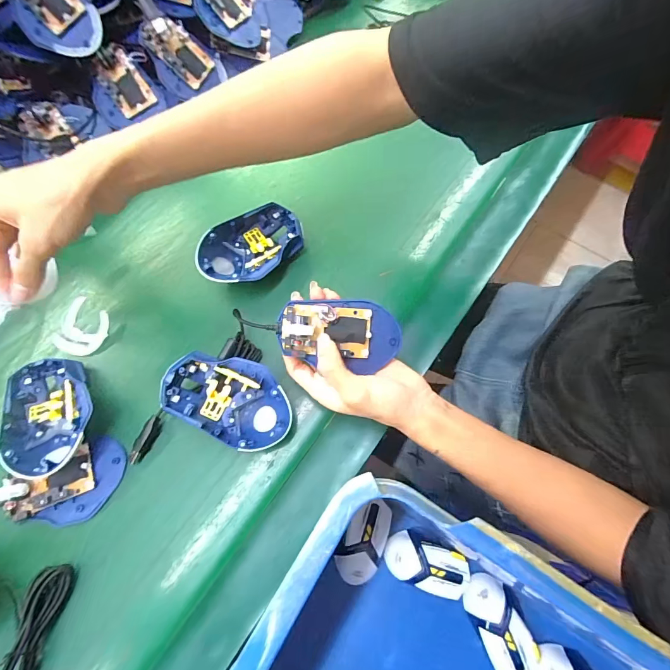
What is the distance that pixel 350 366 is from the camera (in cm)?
33.9

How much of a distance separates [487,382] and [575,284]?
16.2cm

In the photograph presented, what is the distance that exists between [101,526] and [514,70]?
48.0cm

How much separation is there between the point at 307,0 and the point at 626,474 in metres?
0.73

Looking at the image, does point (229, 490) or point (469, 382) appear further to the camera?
point (469, 382)

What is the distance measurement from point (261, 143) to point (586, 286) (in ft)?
1.34

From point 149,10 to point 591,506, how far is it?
0.67m

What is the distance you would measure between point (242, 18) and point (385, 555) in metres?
0.76

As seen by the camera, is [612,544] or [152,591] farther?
[152,591]

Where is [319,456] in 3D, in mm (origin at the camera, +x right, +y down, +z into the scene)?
(-15, 116, 353)

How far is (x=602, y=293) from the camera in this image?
439 millimetres

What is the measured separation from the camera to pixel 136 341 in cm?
40.7

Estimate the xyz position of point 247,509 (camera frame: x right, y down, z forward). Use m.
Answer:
(-0.082, 0.163, 0.345)

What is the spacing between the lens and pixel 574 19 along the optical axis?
0.641 ft

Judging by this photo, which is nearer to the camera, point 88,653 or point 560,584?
point 560,584

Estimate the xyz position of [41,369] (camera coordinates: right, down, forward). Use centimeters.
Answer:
(-29.2, 3.4, 36.7)

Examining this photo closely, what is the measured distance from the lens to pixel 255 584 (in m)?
0.33

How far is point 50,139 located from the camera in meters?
0.44

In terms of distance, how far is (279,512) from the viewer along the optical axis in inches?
13.61

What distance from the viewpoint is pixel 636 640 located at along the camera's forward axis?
0.786ft

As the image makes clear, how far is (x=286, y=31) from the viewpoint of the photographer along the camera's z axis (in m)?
0.54

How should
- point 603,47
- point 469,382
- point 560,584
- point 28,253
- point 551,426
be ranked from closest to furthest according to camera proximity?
point 603,47, point 560,584, point 28,253, point 551,426, point 469,382

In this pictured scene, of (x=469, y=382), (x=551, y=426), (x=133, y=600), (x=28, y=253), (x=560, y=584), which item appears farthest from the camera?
(x=469, y=382)
